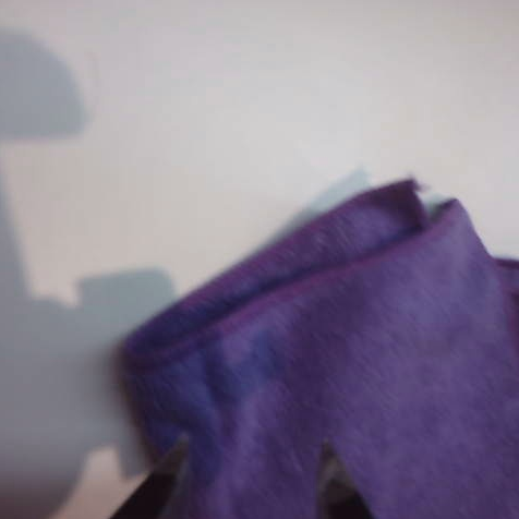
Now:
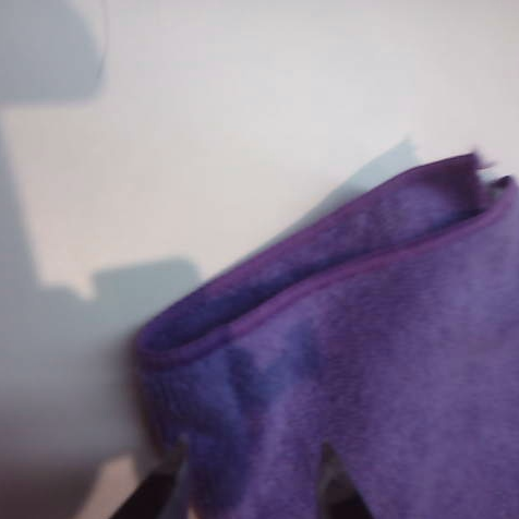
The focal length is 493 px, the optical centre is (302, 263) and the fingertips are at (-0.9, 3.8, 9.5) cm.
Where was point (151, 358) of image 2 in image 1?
[135, 360]
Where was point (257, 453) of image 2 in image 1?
[232, 447]
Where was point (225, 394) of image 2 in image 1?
[202, 393]
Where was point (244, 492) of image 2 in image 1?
[221, 484]
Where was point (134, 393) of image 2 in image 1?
[119, 393]
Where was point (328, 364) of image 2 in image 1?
[293, 366]
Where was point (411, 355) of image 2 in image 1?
[366, 358]
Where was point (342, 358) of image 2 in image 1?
[306, 361]
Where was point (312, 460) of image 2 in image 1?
[283, 456]
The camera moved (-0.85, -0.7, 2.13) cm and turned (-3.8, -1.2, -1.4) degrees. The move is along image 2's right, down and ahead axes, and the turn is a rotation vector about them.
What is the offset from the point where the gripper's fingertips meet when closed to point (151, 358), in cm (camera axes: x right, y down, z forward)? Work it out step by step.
Same point in image 1: (135, 360)
Lens distortion: small
Without the rotation = (135, 360) rotated by (3.8, 1.2, 1.4) degrees = (146, 322)
Parallax in y = 322 − 358 = -36 px
Pixels from centre = 322 − 263 = 59 px
Depth = (focal length × move down − pixels from centre × move ahead) ÷ parallax = (493 × (-0.7) − 59 × 2.13) ÷ (-36) = (-345.1 − 125.67) ÷ (-36) = -470.77 ÷ (-36) = 13.1 cm
Right of the camera = (x − centre x) × depth ÷ focal length = (151 − 302) × 13.1 ÷ 493 = -4.0 cm
Down from the camera = (y − centre y) × depth ÷ focal length = (358 − 263) × 13.1 ÷ 493 = 2.5 cm
From the fingertips = (right, down, depth) − fingertips = (-4.0, 2.5, 13.1) − (-0.9, 3.8, 9.5) = (-3.1, -1.3, 3.6) cm
Is that point where the fingertips would close? no
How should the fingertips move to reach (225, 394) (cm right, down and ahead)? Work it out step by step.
Same point in image 1: (202, 393)
Lens distortion: small
Without the rotation = (202, 393) rotated by (3.8, 1.2, 1.4) degrees = (211, 356)
Parallax in y = 356 − 394 = -38 px
Pixels from centre = 356 − 263 = 93 px
Depth = (focal length × move down − pixels from centre × move ahead) ÷ parallax = (493 × (-0.7) − 93 × 2.13) ÷ (-38) = (-345.1 − 198.09) ÷ (-38) = -543.19 ÷ (-38) = 14.3 cm
Right of the camera = (x − centre x) × depth ÷ focal length = (225 − 302) × 14.3 ÷ 493 = -2.2 cm
Down from the camera = (y − centre y) × depth ÷ focal length = (394 − 263) × 14.3 ÷ 493 = 3.8 cm
From the fingertips = (right, down, depth) − fingertips = (-2.2, 3.8, 14.3) − (-0.9, 3.8, 9.5) = (-1.3, 0.0, 4.8) cm
Is that point where the fingertips would close? no
